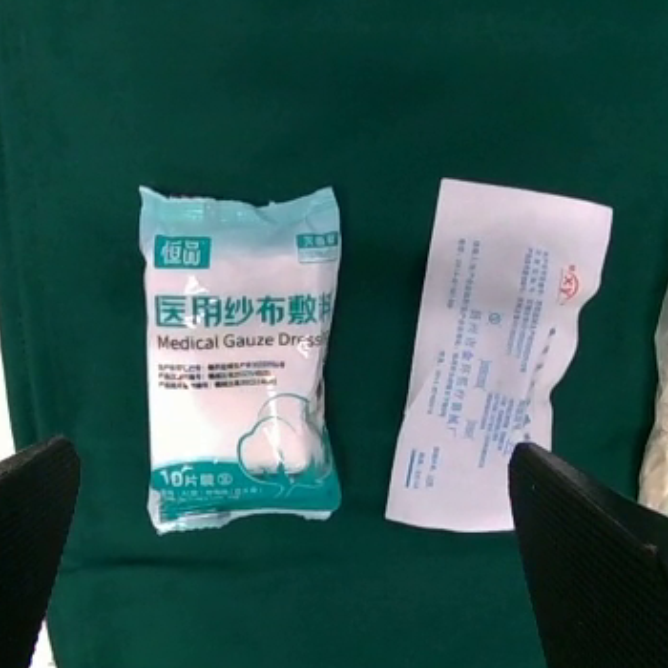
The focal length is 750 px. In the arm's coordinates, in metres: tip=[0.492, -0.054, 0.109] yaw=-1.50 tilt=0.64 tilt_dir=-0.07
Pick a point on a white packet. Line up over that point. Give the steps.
White packet: at (516, 254)
Spot straight below the gripper: (277, 367)
Offset right in the picture ≈ 0.072 m
Offset up in the picture ≈ 0.031 m
Picture right, in the arm's axes = (cos(yaw), sin(yaw)) = (cos(-1.50), sin(-1.50)) = (0.071, -0.997)
Picture up, in the arm's axes = (-sin(yaw), cos(yaw)) = (0.997, 0.071)
Move = offset right * picture right + offset up * picture up = 0.072 * (0.071, -0.997) + 0.031 * (0.997, 0.071) = (0.036, -0.070) m
Goal = tip + move = (0.492, -0.054) + (0.036, -0.070) = (0.528, -0.124) m
Distance to move = sqrt(0.036^2 + (-0.070)^2) = 0.079 m
Lined up to begin with (within 0.02 m)? 0.079 >= 0.02, so no
